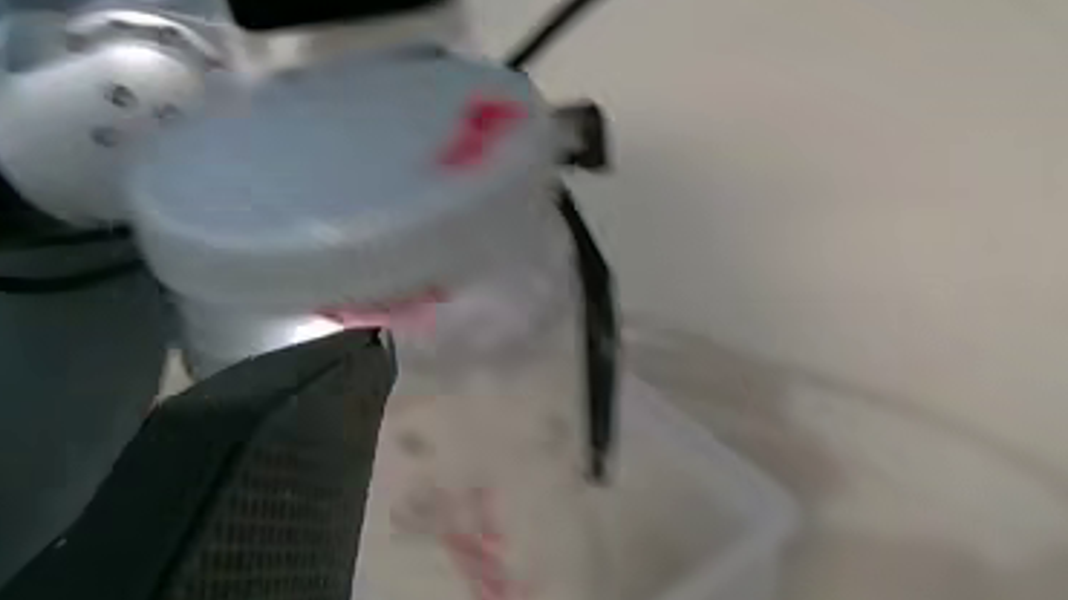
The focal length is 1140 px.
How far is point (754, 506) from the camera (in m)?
0.307
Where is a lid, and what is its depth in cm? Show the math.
Position in the image: (376, 177)
Edge pixels: (130, 209), (556, 154)
Apparent span = sqrt((556 - 130)**2 + (209 - 154)**2) = 430 px
Physical span ~ 5.5 cm
Distance = focal length * physical span / apparent span = 1140 * 5.5 / 430 = 14.6 cm
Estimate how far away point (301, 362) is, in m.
0.091
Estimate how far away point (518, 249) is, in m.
0.151
